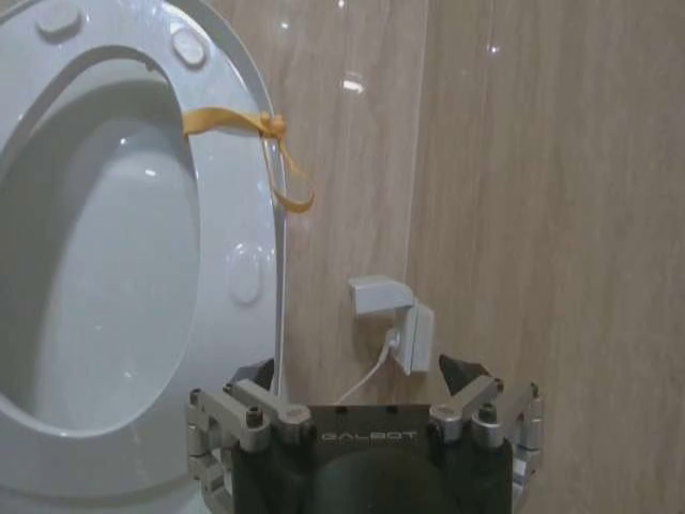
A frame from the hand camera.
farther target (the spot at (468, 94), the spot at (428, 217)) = the spot at (428, 217)
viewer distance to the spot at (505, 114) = 54.1 cm
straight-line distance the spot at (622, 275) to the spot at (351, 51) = 60.7 cm
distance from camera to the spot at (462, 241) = 62.5 cm
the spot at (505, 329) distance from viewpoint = 49.4 cm
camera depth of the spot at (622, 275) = 33.6 cm
